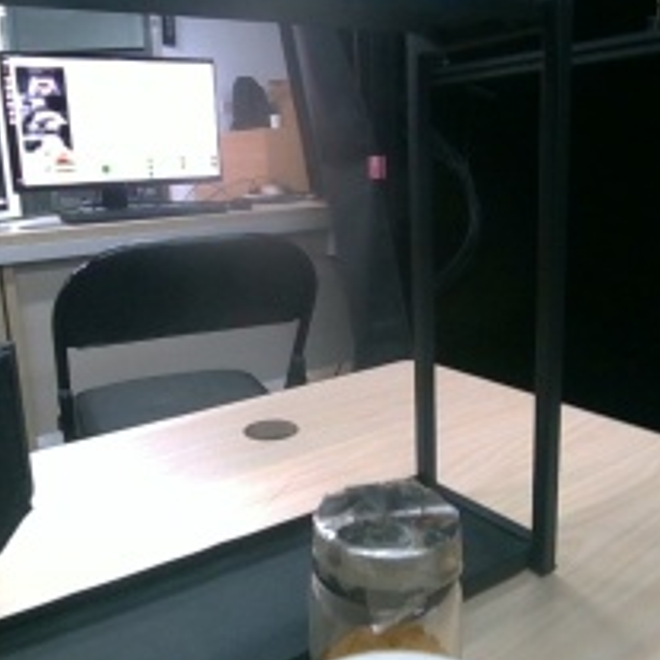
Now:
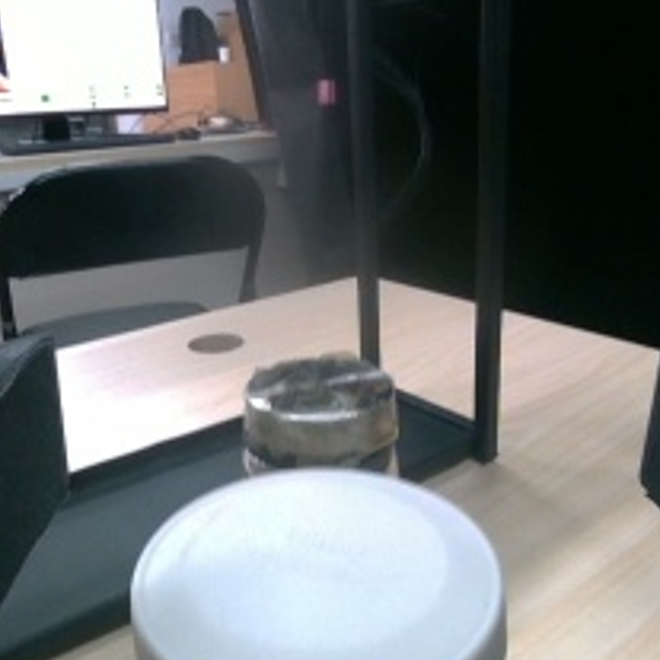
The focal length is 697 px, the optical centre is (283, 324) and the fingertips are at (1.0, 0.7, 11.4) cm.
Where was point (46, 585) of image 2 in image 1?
out of view
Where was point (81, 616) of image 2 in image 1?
out of view
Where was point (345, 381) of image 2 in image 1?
[412, 513]
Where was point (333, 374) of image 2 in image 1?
[399, 505]
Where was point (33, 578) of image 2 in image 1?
out of view
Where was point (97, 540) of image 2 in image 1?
[162, 646]
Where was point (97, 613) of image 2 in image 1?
out of view
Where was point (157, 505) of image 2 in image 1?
[218, 609]
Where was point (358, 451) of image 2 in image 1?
[425, 587]
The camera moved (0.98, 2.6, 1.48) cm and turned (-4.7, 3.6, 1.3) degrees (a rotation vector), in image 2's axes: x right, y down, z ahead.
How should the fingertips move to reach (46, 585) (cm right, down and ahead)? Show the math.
Match in image 1: out of view, so can't triangulate
Depth ≈ 29.5 cm
Right of the camera = (x - centre x) · depth / focal length = (46 - 283) · 29.5 / 697 = -10.0 cm
Down from the camera = (y - centre y) · depth / focal length = (585 - 324) · 29.5 / 697 = 11.0 cm
From the fingertips = (right, down, depth) - fingertips = (-10.0, 11.0, 29.5) - (1.0, 0.7, 11.4) = (-11.0, 10.3, 18.1) cm
Between the fingers? no
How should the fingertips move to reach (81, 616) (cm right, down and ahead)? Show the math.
Match in image 1: out of view, so can't triangulate
Depth ≈ 27.5 cm
Right of the camera ≈ -8.1 cm
Down from the camera ≈ 11.6 cm
From the fingertips = (right, down, depth) - fingertips = (-8.1, 11.6, 27.5) - (1.0, 0.7, 11.4) = (-9.1, 10.9, 16.1) cm
Between the fingers? no
